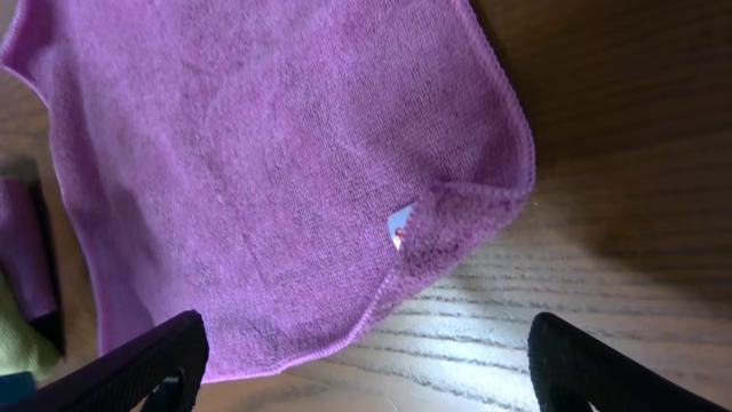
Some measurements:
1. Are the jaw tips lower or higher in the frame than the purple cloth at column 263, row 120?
lower
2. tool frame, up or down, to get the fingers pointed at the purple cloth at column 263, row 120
up
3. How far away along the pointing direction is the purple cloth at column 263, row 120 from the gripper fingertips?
approximately 0.106 meters
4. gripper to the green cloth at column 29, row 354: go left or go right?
left
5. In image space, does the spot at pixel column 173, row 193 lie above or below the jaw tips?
above
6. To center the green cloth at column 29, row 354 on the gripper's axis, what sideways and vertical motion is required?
0.286 meters to the left, 0.176 meters down
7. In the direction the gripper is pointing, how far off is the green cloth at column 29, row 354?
approximately 0.159 meters
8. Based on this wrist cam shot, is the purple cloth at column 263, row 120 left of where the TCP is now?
yes
